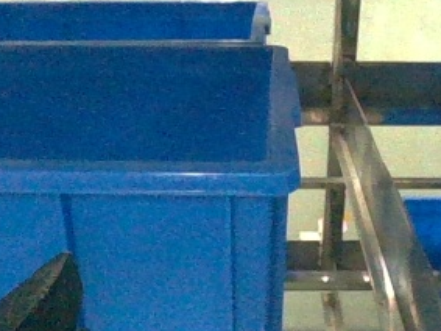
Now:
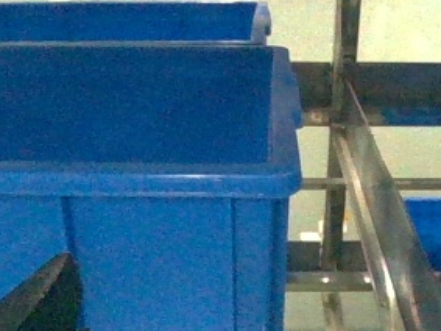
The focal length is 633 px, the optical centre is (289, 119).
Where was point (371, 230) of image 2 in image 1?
[370, 229]
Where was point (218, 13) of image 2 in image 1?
[219, 12]
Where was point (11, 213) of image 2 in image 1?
[11, 211]
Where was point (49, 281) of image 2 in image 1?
on the gripper
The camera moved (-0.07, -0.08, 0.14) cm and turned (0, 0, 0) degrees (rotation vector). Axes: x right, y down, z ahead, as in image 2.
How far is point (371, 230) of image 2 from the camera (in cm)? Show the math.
Same point in image 1: (370, 229)
Lens distortion: small
With the camera's turn undone = (370, 229) rotated by (0, 0, 0) degrees = (370, 229)
Shift in x = 370 - 371 = -1 px, too small to triangulate
Estimated depth ~ 71.2 cm
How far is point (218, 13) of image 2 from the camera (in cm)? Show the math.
Same point in image 1: (219, 12)
Lens distortion: small
With the camera's turn undone = (219, 12) rotated by (0, 0, 0) degrees = (219, 12)
Shift in x = 219 - 218 = 1 px, too small to triangulate
Estimated depth ~ 100.8 cm
